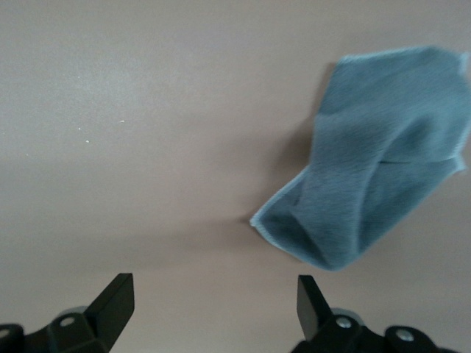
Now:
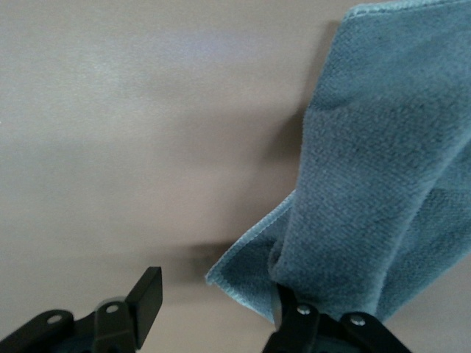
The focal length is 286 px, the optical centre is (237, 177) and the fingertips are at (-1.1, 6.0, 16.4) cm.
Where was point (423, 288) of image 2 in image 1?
[388, 231]
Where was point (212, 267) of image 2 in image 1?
[254, 215]
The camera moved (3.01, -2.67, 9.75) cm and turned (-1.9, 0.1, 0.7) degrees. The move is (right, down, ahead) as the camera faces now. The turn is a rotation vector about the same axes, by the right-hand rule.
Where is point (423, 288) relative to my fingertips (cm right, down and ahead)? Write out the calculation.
In image 1: (388, 231)
Lens distortion: small
With the camera's turn undone = (388, 231) rotated by (1.9, -0.1, -0.7) degrees = (387, 219)
Shift in y = 219 - 288 = -69 px
Pixels from centre = 219 - 177 = 42 px
Depth = (focal length · move down - pixels from centre · move ahead) / shift = (286 · (-2.67) - 42 · 9.75) / (-69) = (-763.62 - 409.5) / (-69) = -1173.12 / (-69) = 17.0 cm
Right of the camera ≈ 11.2 cm
Down from the camera ≈ 6.7 cm
From the fingertips = (right, down, depth) - fingertips = (11.2, 6.7, 17.0) - (-1.1, 6.0, 16.4) = (12.3, 0.7, 0.6) cm
Would the fingertips close on that exact spot? no
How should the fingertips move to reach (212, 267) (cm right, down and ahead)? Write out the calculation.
In image 1: (254, 215)
Lens distortion: small
With the camera's turn undone = (254, 215) rotated by (1.9, -0.1, -0.7) degrees = (254, 205)
Shift in y = 205 - 267 = -62 px
Pixels from centre = 205 - 177 = 28 px
Depth = (focal length · move down - pixels from centre · move ahead) / shift = (286 · (-2.67) - 28 · 9.75) / (-62) = (-763.62 - 273) / (-62) = -1036.62 / (-62) = 16.7 cm
Right of the camera = (x - centre x) · depth / focal length = (212 - 237) · 16.7 / 286 = -1.5 cm
Down from the camera = (y - centre y) · depth / focal length = (267 - 177) · 16.7 / 286 = 5.3 cm
From the fingertips = (right, down, depth) - fingertips = (-1.5, 5.3, 16.7) - (-1.1, 6.0, 16.4) = (-0.4, -0.7, 0.3) cm
Would the fingertips close on that exact spot? maybe
